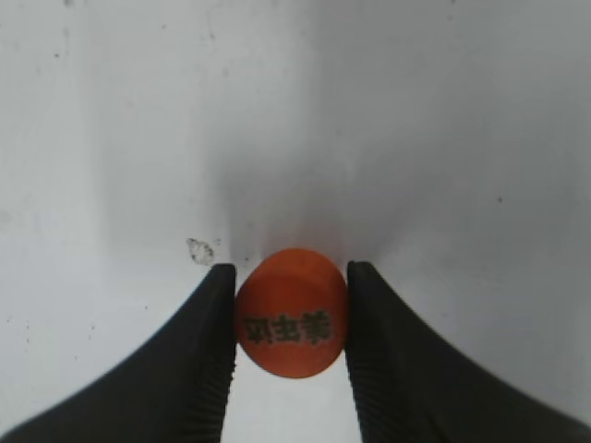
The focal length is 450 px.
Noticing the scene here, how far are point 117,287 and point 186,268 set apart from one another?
23mm

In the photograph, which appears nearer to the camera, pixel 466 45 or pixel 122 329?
pixel 466 45

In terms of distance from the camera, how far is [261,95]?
0.398ft

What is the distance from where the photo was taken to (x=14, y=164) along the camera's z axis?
0.134 metres

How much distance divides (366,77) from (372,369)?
0.071 meters

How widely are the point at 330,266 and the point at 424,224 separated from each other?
3.2 cm

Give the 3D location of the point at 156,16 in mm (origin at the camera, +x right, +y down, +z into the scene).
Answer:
(-37, -49, 119)

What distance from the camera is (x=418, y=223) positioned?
125mm

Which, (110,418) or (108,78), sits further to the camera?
(108,78)

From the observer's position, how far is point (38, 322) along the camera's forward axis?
14.7cm

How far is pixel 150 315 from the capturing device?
14.2 cm

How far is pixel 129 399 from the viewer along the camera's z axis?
65 mm

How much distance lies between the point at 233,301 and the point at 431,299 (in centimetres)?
5.9

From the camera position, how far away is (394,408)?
72 mm

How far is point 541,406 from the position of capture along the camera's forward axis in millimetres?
63

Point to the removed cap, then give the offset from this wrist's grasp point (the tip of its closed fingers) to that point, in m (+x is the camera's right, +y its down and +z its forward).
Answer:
[291,323], offset (0.000, 0.002, -0.018)

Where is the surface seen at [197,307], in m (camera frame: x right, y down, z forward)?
(-0.021, 0.021, 0.094)
